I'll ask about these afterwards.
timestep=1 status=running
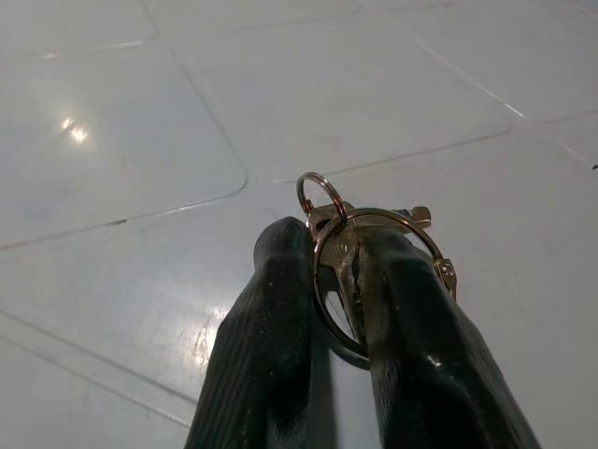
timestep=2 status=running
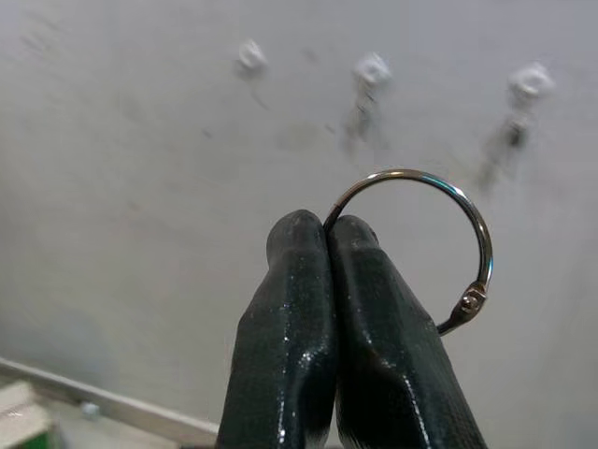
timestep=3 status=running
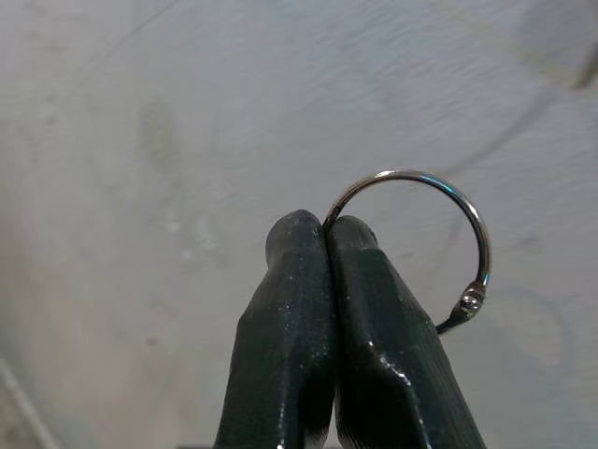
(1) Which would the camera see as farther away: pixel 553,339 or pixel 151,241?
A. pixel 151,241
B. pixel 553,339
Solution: A
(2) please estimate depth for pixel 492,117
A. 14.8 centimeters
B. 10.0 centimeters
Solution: A
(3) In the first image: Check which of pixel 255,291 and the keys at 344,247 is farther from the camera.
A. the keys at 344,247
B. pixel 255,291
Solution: A
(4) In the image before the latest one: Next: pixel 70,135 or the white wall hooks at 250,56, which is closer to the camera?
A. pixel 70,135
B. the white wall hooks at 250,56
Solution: B
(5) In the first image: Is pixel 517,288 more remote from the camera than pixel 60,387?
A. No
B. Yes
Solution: B
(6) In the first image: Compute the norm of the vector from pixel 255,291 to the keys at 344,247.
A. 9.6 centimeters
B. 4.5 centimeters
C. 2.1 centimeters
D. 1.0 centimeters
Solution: B
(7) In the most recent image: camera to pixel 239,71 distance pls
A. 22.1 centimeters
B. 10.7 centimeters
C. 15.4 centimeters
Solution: A
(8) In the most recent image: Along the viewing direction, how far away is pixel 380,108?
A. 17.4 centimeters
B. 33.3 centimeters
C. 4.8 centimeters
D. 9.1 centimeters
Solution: A
